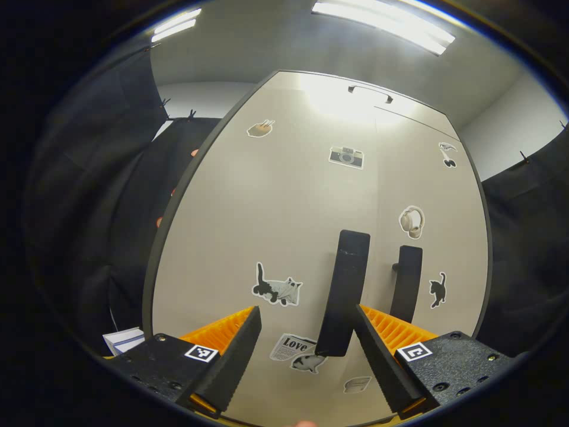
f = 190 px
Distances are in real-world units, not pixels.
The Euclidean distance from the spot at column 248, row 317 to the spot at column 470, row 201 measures 381 millimetres.
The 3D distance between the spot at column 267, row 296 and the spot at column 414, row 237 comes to 192 millimetres.
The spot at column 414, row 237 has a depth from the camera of 196 millimetres.
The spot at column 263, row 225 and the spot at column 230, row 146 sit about 145 millimetres from each other.
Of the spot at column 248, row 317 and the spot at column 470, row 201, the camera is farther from the spot at column 470, row 201.
